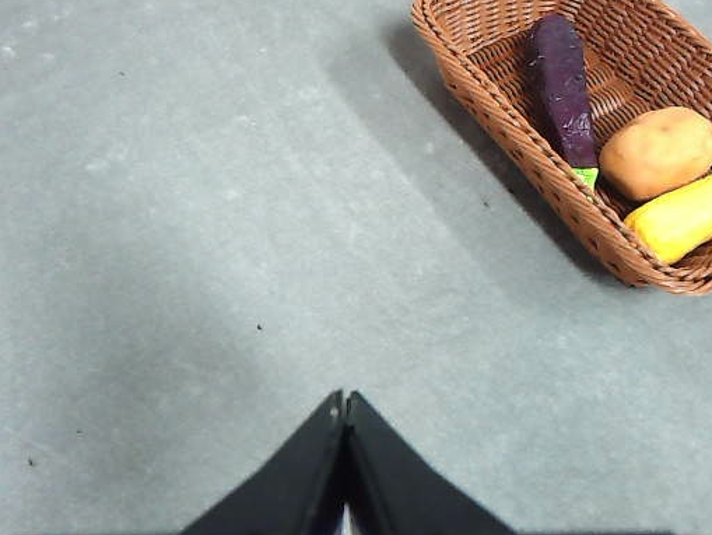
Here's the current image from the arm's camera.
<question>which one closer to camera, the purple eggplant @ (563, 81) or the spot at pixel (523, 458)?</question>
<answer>spot at pixel (523, 458)</answer>
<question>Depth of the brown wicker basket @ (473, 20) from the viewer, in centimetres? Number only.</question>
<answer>52</answer>
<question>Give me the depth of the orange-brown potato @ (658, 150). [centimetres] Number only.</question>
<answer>44</answer>
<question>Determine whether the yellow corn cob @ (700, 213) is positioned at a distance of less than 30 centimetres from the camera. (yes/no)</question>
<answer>no</answer>
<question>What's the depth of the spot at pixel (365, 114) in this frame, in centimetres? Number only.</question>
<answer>50</answer>
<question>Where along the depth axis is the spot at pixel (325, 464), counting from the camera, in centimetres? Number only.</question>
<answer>10</answer>
